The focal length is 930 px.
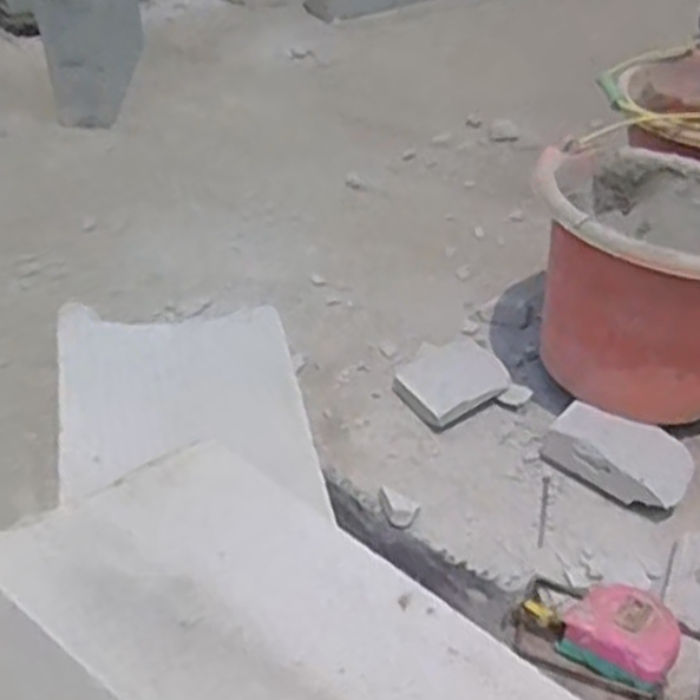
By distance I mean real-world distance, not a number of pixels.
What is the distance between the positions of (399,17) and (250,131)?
1.598ft

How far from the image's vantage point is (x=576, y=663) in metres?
0.70

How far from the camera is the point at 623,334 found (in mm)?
824

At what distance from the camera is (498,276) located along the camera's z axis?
1.09 m

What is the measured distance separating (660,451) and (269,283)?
474mm

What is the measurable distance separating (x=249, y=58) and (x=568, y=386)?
911 mm

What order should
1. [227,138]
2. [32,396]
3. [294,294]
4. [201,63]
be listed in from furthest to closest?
[201,63], [227,138], [294,294], [32,396]

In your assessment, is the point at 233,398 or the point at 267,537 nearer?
the point at 267,537

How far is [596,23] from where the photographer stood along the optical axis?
1.62 metres

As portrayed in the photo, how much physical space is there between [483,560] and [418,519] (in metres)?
0.07

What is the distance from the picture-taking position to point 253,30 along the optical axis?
5.300 ft

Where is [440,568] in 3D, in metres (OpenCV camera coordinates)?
(0.076, 0.181, 0.779)

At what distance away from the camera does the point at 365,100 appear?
141.8 cm

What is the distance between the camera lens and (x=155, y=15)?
64.28 inches

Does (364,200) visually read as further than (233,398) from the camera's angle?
Yes

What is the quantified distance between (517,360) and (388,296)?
176 millimetres

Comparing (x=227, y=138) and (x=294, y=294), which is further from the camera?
(x=227, y=138)

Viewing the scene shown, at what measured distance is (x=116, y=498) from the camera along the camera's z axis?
1.960ft

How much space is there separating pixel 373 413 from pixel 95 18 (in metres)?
0.70

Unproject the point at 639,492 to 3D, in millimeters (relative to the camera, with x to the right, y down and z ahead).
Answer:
(257, 127, 820)

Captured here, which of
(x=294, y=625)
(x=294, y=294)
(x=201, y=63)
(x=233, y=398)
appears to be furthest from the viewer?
(x=201, y=63)

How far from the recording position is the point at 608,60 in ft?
5.14

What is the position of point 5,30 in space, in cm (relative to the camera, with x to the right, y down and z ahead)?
(-56.9, -52.9, 154.8)
